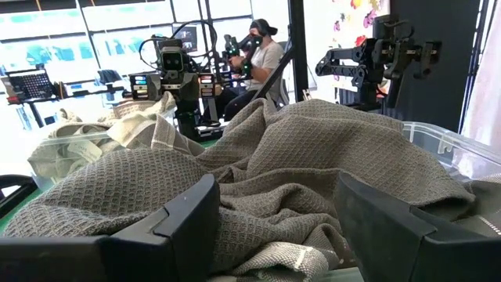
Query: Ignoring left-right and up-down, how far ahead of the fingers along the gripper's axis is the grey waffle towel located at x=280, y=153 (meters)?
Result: About 0.116 m.
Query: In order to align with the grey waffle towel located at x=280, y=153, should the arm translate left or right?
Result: Right, I think.
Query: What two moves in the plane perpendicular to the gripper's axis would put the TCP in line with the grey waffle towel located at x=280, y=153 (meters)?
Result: You'd move 0.015 m right and 0.031 m down.
